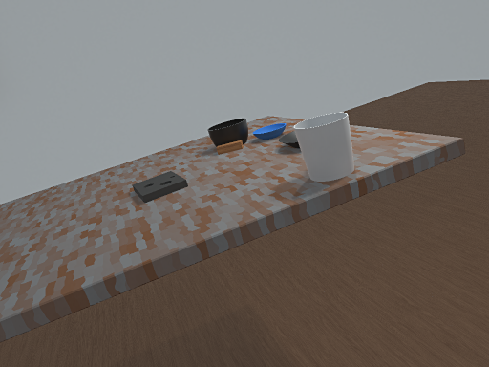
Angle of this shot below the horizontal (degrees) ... 16
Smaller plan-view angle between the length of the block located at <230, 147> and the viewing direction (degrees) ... 78
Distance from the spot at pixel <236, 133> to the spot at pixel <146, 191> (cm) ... 34.3
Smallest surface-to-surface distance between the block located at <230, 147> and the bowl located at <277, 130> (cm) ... 3.8
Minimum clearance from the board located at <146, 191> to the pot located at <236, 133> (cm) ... 18.7
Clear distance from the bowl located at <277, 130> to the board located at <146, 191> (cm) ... 25.4
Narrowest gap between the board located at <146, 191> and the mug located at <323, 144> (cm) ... 28.3
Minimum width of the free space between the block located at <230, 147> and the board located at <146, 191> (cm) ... 15.7
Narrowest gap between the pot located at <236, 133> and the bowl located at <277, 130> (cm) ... 1.6
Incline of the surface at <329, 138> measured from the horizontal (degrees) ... 86
